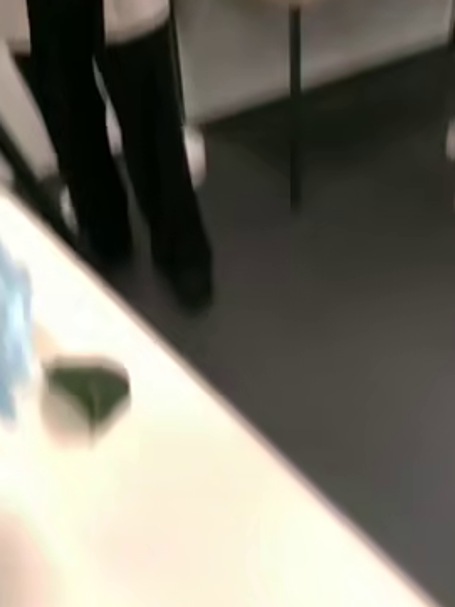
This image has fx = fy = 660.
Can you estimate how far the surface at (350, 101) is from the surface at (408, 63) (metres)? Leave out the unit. 0.51
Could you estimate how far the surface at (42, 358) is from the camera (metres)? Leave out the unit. 0.69
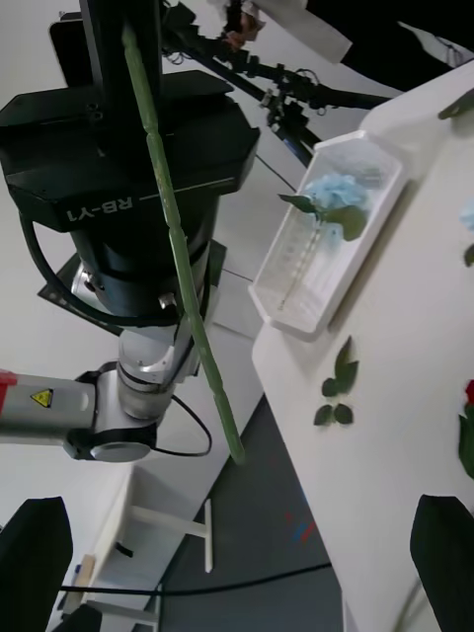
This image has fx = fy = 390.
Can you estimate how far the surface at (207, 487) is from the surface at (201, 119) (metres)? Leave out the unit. 3.31
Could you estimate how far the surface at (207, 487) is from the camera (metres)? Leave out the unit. 3.15
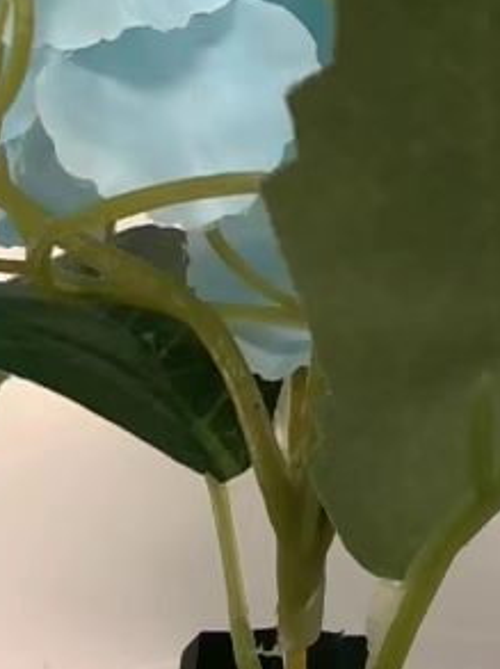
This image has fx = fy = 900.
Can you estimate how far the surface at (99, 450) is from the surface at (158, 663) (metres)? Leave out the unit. 0.06
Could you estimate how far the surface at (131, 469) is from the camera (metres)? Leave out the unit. 0.28
